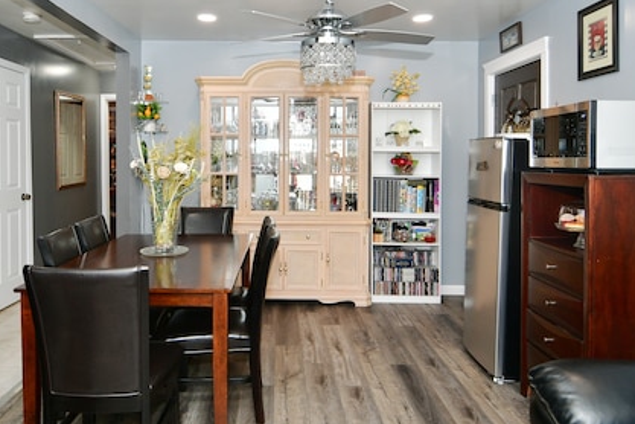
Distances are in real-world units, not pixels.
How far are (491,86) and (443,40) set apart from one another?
613 mm

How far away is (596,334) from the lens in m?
2.50

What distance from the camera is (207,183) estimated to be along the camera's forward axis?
15.3 ft

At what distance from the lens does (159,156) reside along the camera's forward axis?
266 centimetres

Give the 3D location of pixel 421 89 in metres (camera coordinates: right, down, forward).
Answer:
(0.95, -1.14, 5.01)

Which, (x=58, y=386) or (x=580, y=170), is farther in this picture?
(x=580, y=170)

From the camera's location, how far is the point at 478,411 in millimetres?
2902

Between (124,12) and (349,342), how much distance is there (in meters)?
2.92

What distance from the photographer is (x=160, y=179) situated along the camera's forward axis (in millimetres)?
2668

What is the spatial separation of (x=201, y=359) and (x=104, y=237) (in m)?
1.01

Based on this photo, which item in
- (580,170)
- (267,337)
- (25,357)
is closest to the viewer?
(25,357)

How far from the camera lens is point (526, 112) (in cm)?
425

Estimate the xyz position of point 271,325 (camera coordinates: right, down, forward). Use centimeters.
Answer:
(-36, 87, 417)

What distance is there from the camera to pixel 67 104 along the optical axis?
5534 millimetres

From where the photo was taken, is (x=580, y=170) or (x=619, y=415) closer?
(x=619, y=415)

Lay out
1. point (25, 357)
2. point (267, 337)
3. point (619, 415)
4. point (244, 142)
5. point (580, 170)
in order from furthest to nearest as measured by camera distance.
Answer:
point (244, 142) → point (267, 337) → point (580, 170) → point (25, 357) → point (619, 415)

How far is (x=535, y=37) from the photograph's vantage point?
3.98 m

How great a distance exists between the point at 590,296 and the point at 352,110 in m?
2.68

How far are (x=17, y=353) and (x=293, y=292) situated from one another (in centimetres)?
218

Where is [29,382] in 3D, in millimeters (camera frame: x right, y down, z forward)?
(-1210, 713, 2200)

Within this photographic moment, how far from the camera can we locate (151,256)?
2754 millimetres

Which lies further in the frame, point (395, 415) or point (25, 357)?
point (395, 415)

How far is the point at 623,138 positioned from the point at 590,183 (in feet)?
0.87
